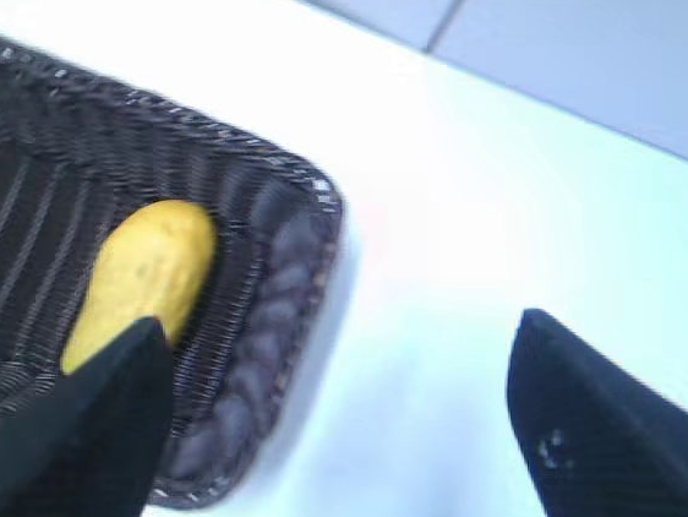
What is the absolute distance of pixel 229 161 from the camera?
13.40 inches

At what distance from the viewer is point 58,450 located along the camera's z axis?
78 millimetres

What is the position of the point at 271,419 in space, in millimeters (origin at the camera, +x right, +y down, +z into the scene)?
(-37, 81, 306)

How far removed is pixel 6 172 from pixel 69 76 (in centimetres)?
10.5

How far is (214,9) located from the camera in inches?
16.80

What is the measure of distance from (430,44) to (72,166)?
25.9 centimetres

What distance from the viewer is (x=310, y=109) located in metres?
0.426

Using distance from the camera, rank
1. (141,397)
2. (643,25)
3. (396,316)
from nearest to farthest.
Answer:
(141,397) → (643,25) → (396,316)

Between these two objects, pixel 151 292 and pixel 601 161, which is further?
pixel 601 161

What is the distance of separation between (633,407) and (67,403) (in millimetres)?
79

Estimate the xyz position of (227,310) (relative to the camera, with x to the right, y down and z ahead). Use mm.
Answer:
(-76, 34, 392)

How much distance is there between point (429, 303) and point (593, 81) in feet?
0.622

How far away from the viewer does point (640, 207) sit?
1.476 ft

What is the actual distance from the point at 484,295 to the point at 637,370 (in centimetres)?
12.3

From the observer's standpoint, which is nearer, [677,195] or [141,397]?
[141,397]

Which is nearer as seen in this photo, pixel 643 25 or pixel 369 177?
pixel 643 25

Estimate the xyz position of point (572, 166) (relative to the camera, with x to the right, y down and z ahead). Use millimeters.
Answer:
(171, -69, 447)

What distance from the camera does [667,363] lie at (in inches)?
17.16

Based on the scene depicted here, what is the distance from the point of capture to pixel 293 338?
12.21 inches

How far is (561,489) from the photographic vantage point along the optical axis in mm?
100

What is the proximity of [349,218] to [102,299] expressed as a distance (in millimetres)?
166

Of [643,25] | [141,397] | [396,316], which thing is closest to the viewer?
[141,397]

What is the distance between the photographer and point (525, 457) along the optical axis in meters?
0.115
